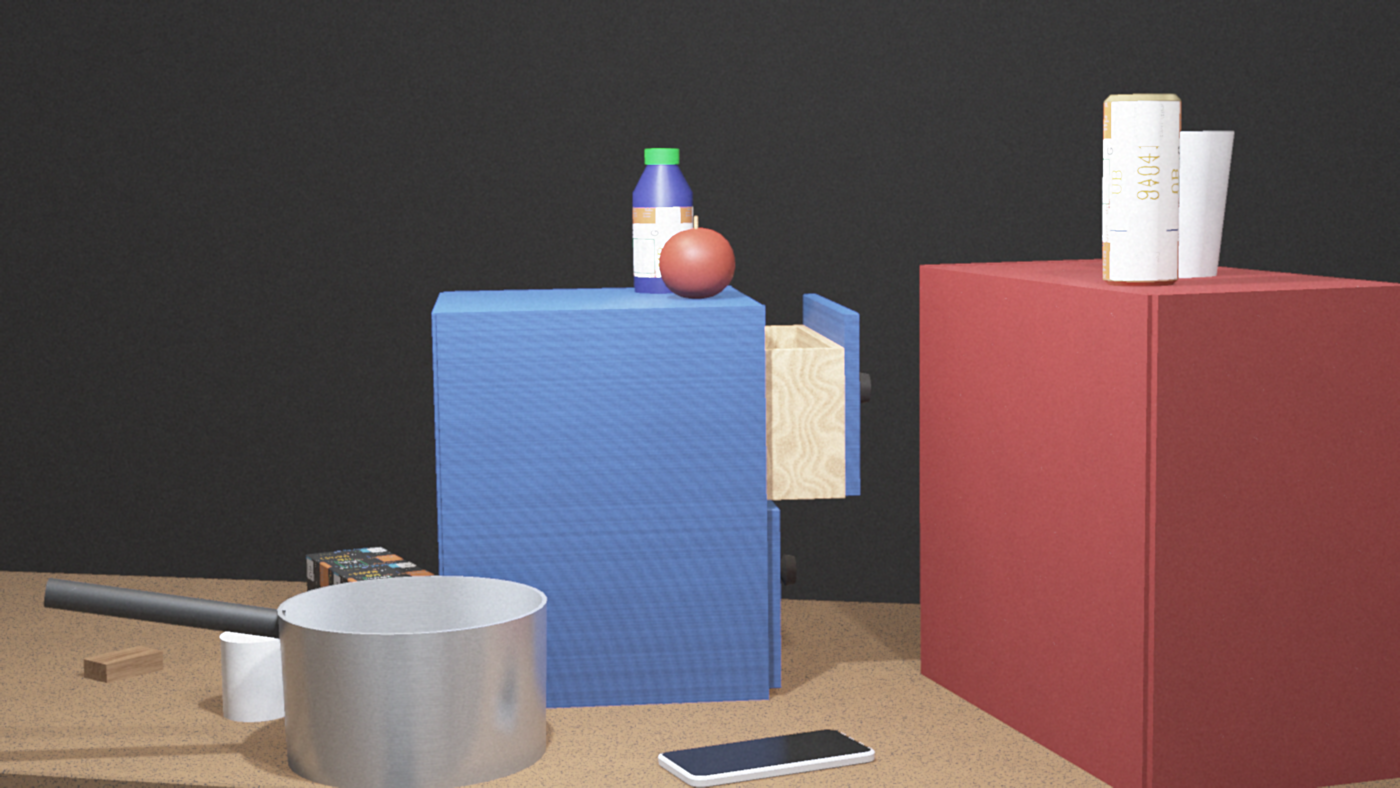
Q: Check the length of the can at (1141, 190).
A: 0.4 feet.
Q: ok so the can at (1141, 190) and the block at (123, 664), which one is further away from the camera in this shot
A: The block.
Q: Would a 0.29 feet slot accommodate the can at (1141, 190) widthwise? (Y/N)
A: Y.
